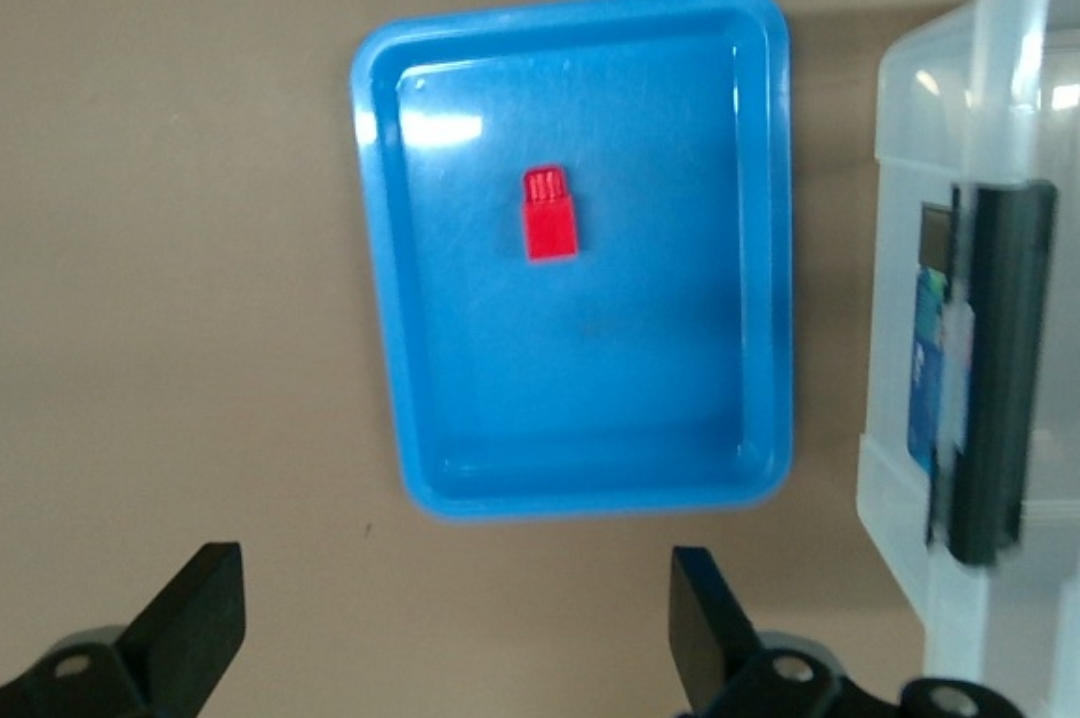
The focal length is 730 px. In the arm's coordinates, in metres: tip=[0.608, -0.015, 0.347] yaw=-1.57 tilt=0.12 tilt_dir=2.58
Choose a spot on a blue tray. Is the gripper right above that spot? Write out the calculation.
Blue tray: pixel (611, 380)
Going straight down, the gripper lands at: (520, 309)
Error right in the picture ≈ 0.063 m
Error up in the picture ≈ -0.052 m
Picture right, in the arm's axes = (cos(yaw), sin(yaw)) = (cos(-1.57), sin(-1.57)) = (0.001, -1.000)
Picture up, in the arm's axes = (-sin(yaw), cos(yaw)) = (1.000, 0.001)
Move = error right × picture right + error up × picture up = 0.063 × (0.001, -1.000) + (-0.052) × (1.000, 0.001) = (-0.052, -0.063) m
Goal = tip + move = (0.608, -0.015) + (-0.052, -0.063) = (0.556, -0.078) m
Distance to move = √((-0.052)² + (-0.063)²) = 0.082 m
Lined up (within 0.02 m)? 0.082 ≥ 0.02, so no
